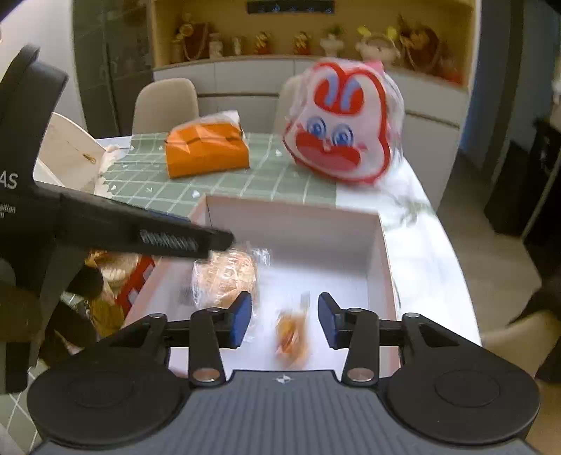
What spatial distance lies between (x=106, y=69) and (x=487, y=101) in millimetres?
3375

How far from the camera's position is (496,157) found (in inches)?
77.71

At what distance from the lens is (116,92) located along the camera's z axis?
1.295m

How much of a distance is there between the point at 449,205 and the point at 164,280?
2.172 m

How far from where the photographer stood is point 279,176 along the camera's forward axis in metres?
0.459

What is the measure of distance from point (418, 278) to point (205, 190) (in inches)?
13.62

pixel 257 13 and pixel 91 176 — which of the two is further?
pixel 257 13

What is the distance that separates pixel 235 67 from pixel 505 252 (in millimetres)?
2138

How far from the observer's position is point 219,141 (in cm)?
44.7

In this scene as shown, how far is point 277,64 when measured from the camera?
1.049 meters

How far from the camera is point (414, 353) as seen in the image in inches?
2.47

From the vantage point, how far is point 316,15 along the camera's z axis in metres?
1.024

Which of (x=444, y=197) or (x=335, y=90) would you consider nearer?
(x=335, y=90)

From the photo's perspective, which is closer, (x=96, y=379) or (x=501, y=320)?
(x=96, y=379)

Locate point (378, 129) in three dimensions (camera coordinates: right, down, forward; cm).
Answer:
(14.7, -16.7, 36.5)

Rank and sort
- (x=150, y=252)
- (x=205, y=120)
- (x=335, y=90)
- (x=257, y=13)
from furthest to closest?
(x=257, y=13) → (x=205, y=120) → (x=335, y=90) → (x=150, y=252)

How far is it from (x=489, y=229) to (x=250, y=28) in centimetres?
219.9

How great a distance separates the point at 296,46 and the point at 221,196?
1.311 meters

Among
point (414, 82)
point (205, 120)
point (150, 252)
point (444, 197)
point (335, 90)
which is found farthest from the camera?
point (444, 197)

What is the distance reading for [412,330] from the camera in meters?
0.076

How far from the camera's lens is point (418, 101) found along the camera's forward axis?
98.4 cm

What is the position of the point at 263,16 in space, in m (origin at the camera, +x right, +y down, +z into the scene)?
(-0.113, -1.239, 1.081)

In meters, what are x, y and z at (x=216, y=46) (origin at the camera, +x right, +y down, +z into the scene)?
(-0.367, -1.041, 1.113)
